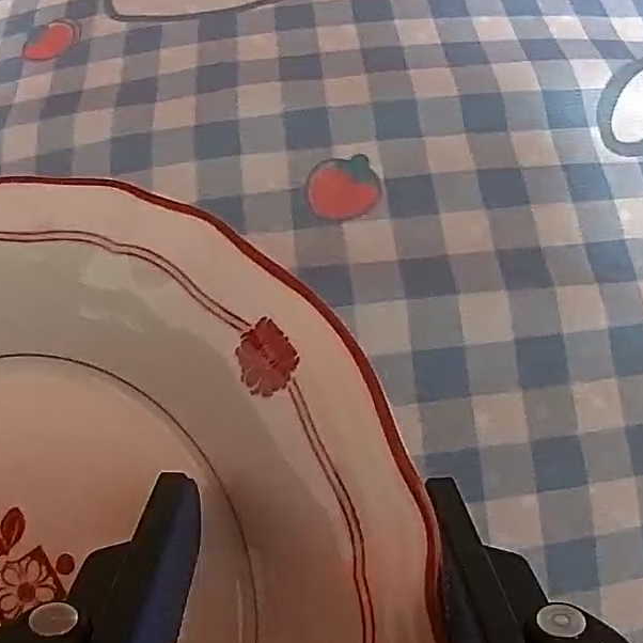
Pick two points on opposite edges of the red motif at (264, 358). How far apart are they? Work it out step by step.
Physical size ≈ 1.2 cm
Edges: (244, 332), (285, 386)
Size in pixels = √((285 - 244)² + (386 - 332)²) = 68 px
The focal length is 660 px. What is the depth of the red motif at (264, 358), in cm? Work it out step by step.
Distance = focal length · physical size / size in pixels = 660 · 1.2 / 68 = 11.6 cm
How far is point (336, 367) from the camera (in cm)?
10.9
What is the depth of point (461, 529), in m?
0.097
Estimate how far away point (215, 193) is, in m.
0.202
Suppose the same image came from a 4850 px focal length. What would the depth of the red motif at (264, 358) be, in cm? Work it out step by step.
Distance = focal length · physical size / size in pixels = 4850 · 1.2 / 68 = 85.6 cm
